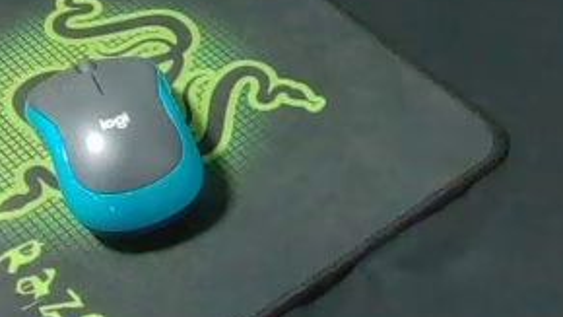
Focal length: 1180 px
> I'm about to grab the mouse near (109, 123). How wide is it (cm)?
5.3
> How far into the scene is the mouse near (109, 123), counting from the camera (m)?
0.452
